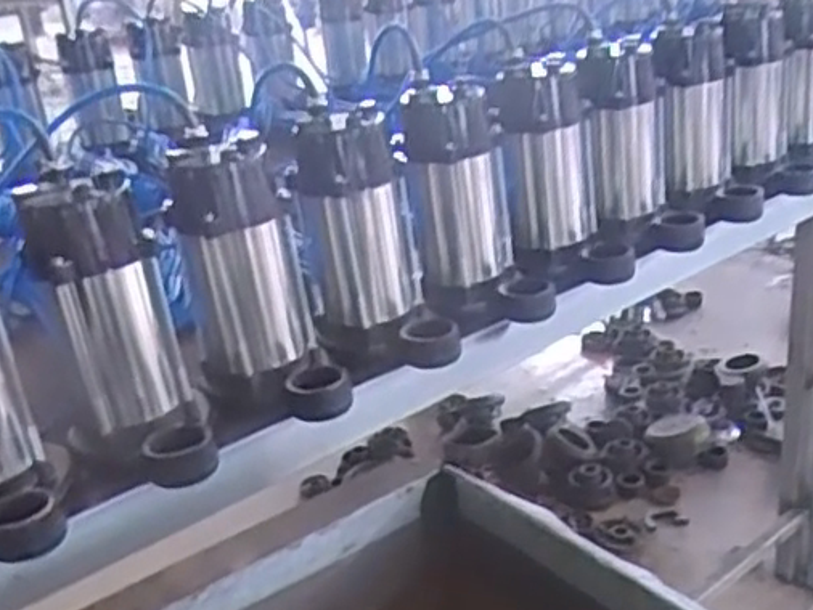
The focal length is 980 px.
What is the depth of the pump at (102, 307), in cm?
78.0
